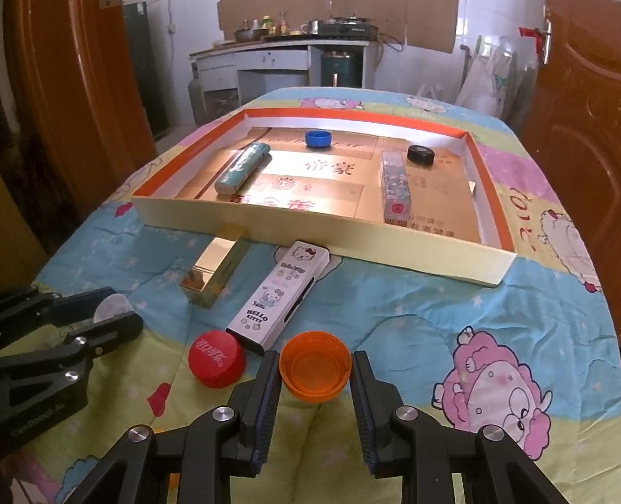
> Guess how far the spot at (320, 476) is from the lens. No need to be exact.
approximately 10 cm
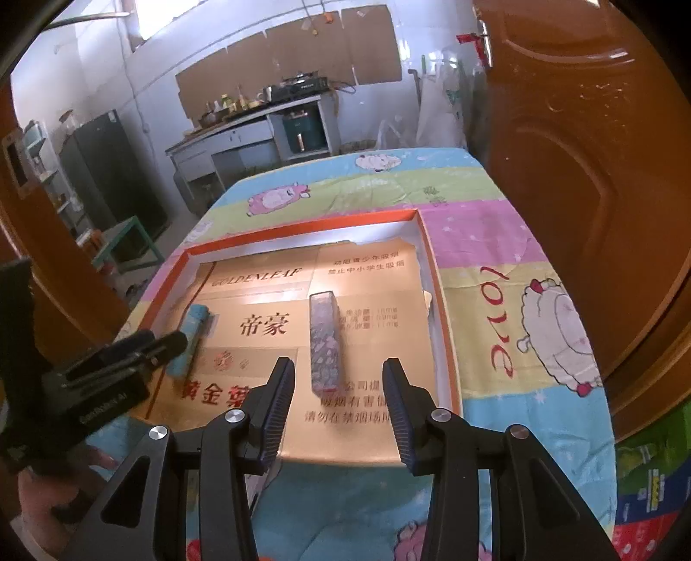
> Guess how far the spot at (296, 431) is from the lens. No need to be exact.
approximately 16 cm
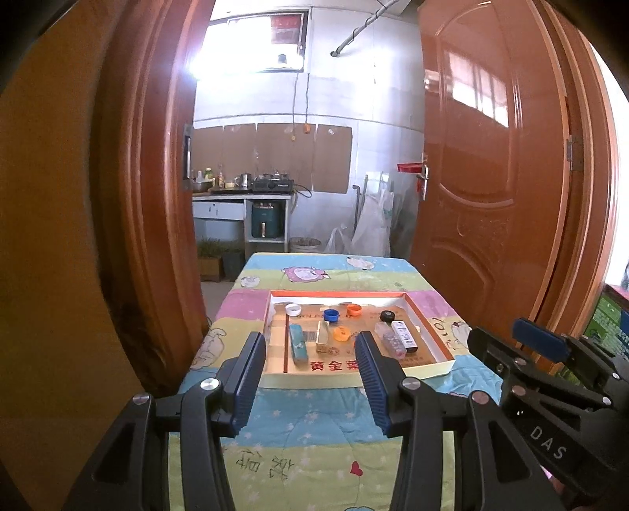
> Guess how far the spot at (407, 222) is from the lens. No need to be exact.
approximately 172 cm
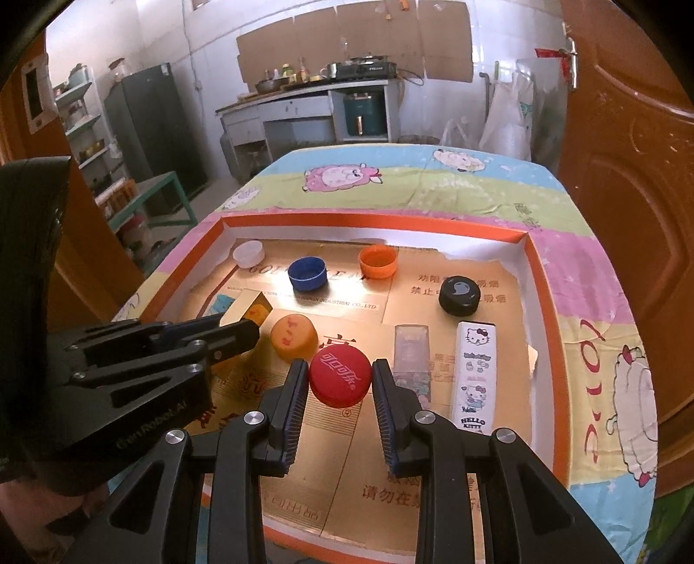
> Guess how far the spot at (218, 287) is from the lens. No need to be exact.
approximately 23 cm
